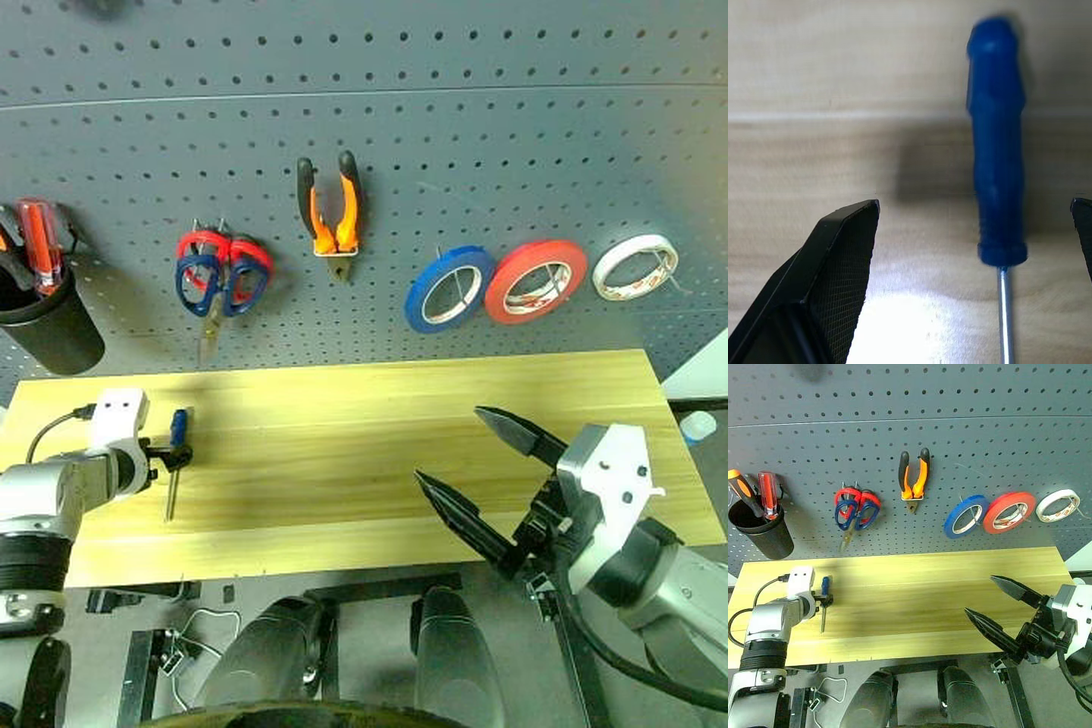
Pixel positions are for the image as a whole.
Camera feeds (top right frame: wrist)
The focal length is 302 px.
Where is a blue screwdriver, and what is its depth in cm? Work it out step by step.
Position in the image: (996, 145)
Endpoints: (994, 17), (999, 321)
Span in the image = √((999 - 994)² + (321 - 17)²) = 304 px
True span ≈ 11.9 cm
Distance = focal length · true span / span in the image = 302 · 11.9 / 304 = 11.8 cm
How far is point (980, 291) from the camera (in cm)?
12.3
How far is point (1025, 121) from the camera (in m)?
0.123
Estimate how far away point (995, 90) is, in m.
0.108
